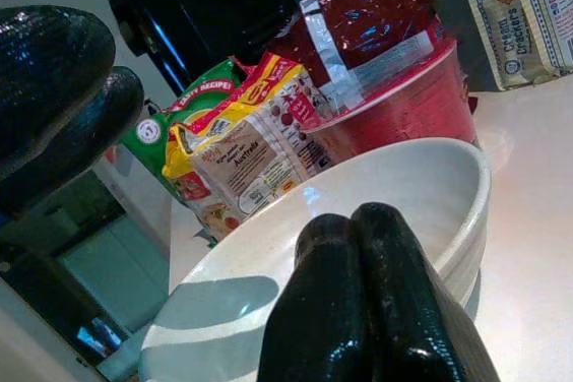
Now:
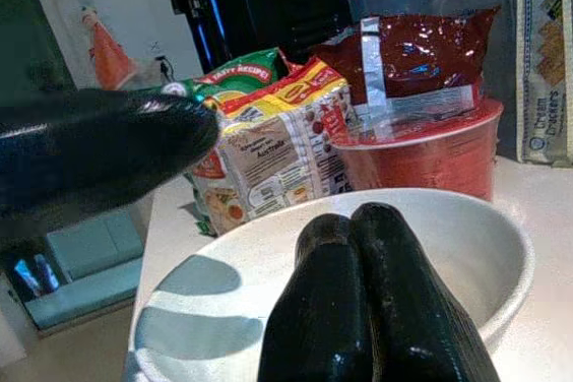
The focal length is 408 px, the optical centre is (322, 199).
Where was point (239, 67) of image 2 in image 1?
[201, 86]
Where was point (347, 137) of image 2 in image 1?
[320, 120]
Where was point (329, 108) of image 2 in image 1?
[293, 97]
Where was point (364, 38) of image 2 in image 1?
[307, 18]
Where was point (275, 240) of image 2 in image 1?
[264, 237]
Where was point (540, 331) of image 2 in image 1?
[541, 250]
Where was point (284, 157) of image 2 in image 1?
[263, 157]
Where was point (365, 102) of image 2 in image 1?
[328, 80]
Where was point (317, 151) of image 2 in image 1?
[293, 142]
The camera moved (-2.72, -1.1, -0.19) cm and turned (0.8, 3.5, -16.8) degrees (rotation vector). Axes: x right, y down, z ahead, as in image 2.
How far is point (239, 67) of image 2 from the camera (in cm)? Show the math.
In image 1: (201, 86)
Lens distortion: small
Without the rotation = (201, 86) rotated by (-0.8, -3.5, 16.8) degrees = (212, 56)
Parallax in x = 212 − 239 = -27 px
Pixels from centre = 212 − 322 = -110 px
Depth = (focal length × move right − pixels from centre × move ahead) ÷ parallax = (408 × (-2.72) − (-110) × (-0.19)) ÷ (-27) = (-1109.76 − 20.9) ÷ (-27) = -1130.66 ÷ (-27) = 41.9 cm
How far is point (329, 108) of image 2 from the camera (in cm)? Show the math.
In image 1: (293, 97)
Lens distortion: small
Without the rotation = (293, 97) rotated by (-0.8, -3.5, 16.8) degrees = (298, 95)
Parallax in x = 298 − 329 = -31 px
Pixels from centre = 298 − 322 = -24 px
Depth = (focal length × move right − pixels from centre × move ahead) ÷ parallax = (408 × (-2.72) − (-24) × (-0.19)) ÷ (-31) = (-1109.76 − 4.56) ÷ (-31) = -1114.32 ÷ (-31) = 35.9 cm
